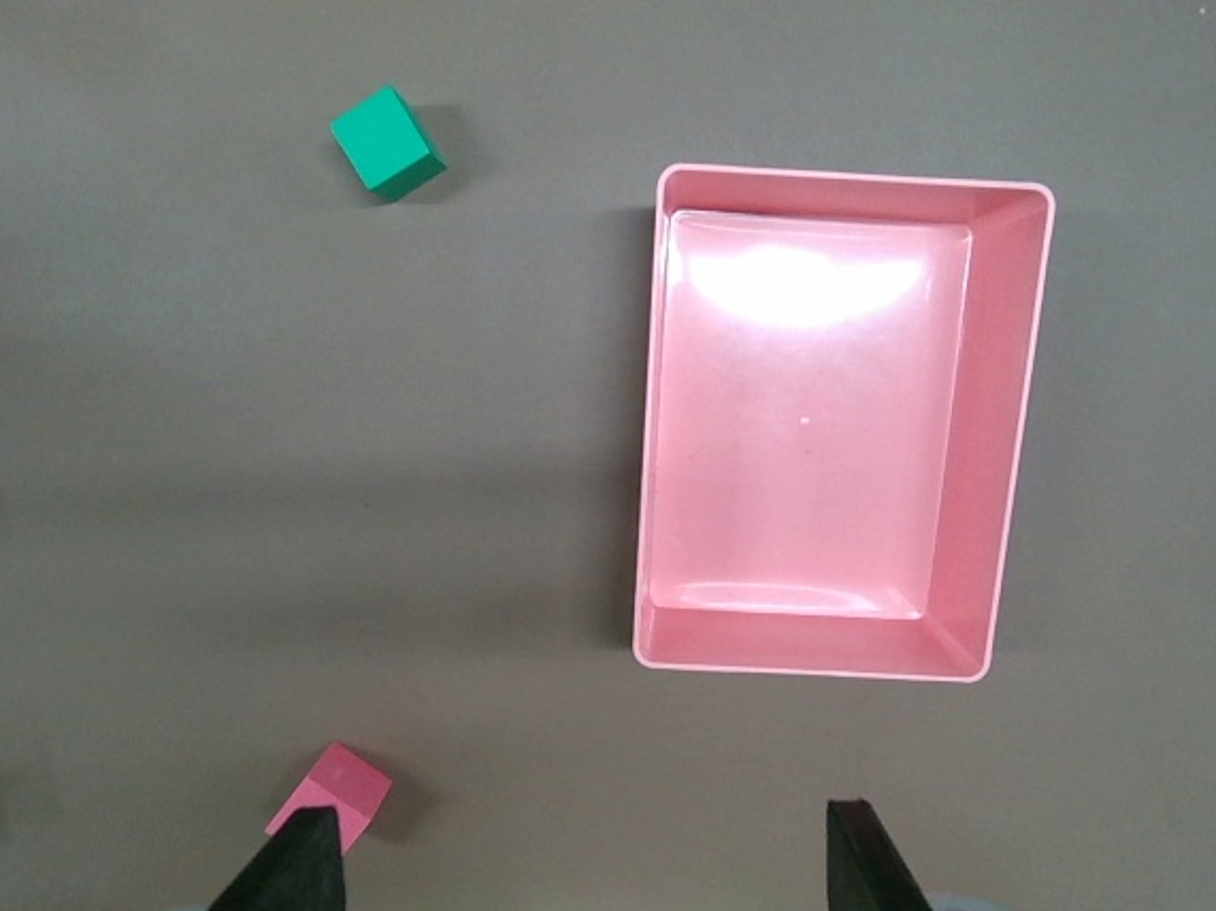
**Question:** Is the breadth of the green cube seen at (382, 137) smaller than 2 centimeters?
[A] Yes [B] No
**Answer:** [B] No

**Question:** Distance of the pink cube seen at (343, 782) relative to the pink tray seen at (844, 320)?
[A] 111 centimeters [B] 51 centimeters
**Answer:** [B] 51 centimeters

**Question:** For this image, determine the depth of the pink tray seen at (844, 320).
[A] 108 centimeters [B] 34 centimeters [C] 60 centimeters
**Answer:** [C] 60 centimeters

